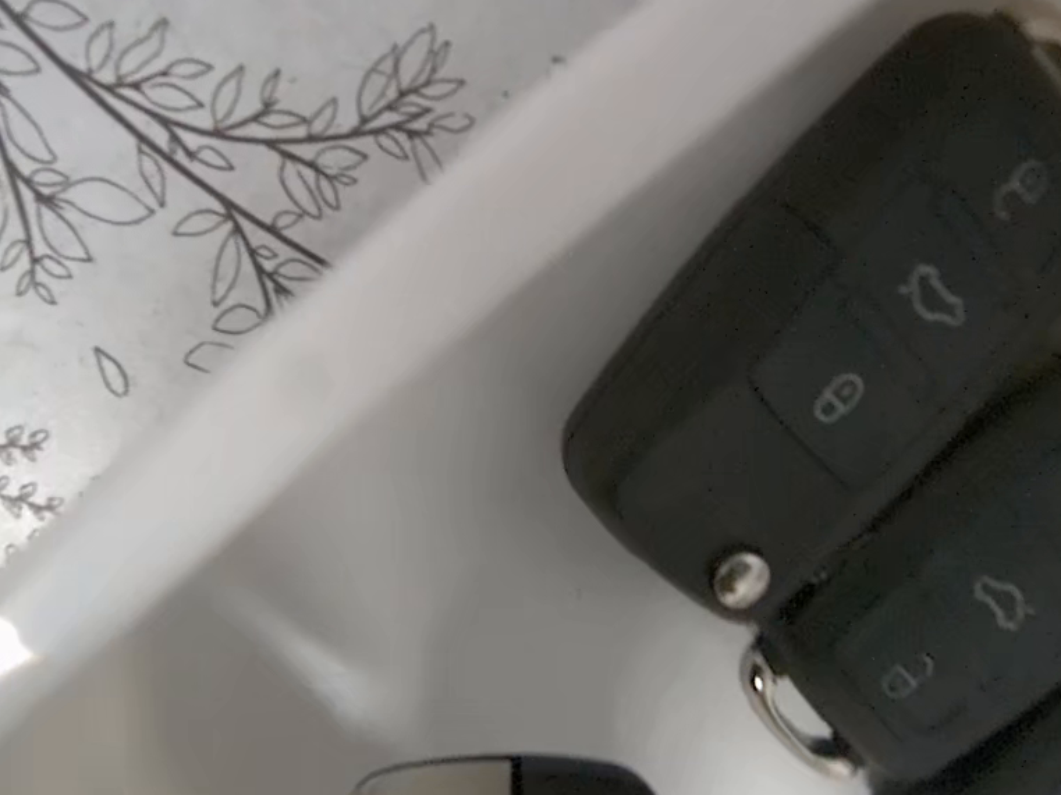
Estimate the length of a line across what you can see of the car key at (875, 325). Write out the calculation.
Actual span ≈ 3.4 cm
Edges: (744, 201), (969, 414)
Apparent span = √((969 - 744)² + (414 - 201)²) = 310 px
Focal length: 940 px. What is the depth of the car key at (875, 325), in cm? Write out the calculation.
Depth = focal length · actual span / apparent span = 940 · 3.4 / 310 = 10.3 cm
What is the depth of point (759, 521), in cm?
10.2
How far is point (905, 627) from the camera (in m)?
0.109
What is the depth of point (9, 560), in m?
0.111
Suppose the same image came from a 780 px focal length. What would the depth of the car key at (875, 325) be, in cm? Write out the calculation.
Depth = focal length · actual span / apparent span = 780 · 3.4 / 310 = 8.6 cm
